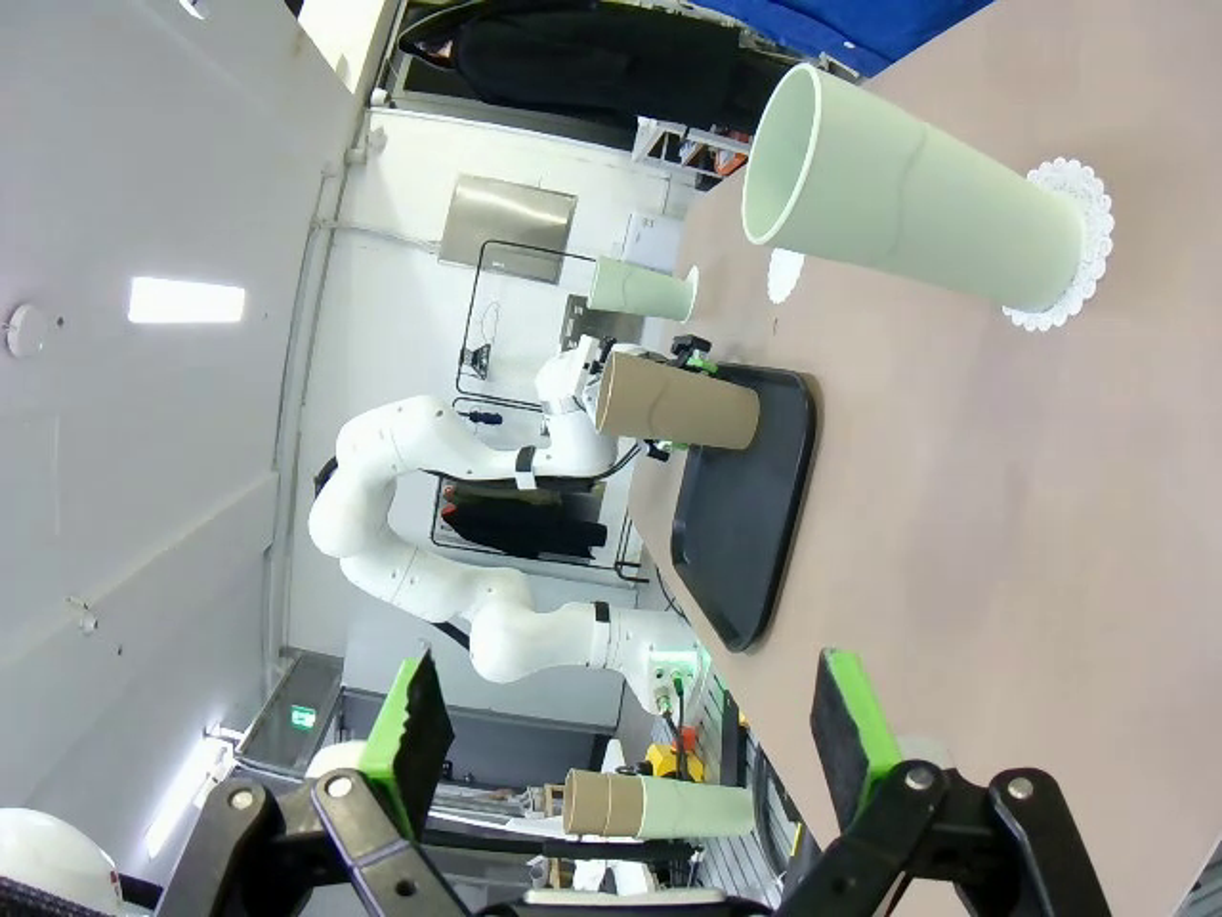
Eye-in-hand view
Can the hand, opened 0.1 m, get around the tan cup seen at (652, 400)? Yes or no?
Yes.
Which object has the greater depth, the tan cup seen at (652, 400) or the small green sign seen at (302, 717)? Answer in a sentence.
Of the tan cup seen at (652, 400) and the small green sign seen at (302, 717), the more remote from the camera is the small green sign.
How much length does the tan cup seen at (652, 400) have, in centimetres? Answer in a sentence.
At its longest, the tan cup seen at (652, 400) measures roughly 16.2 cm.
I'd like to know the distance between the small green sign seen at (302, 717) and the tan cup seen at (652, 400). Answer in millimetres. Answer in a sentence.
The 3D distance between the small green sign seen at (302, 717) and the tan cup seen at (652, 400) comes to 4692 mm.
